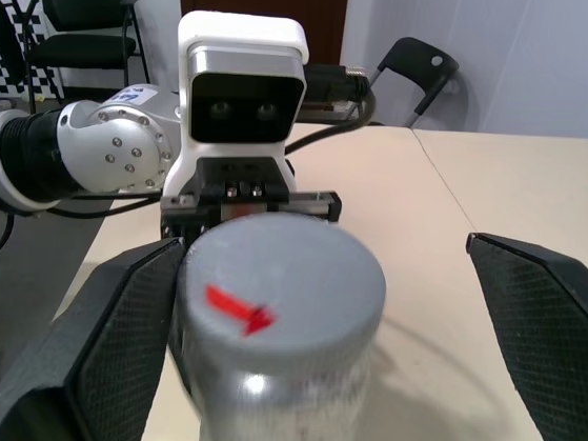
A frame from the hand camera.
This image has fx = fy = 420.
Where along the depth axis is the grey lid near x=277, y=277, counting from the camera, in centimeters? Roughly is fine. About 9 cm from the camera.
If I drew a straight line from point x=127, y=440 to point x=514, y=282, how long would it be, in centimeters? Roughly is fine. The distance is about 8 cm.
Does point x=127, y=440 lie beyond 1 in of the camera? yep
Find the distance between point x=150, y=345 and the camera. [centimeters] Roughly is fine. It's roughly 7 cm from the lens.
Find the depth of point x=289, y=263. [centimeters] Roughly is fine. 10 cm, roughly.
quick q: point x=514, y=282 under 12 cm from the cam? yep
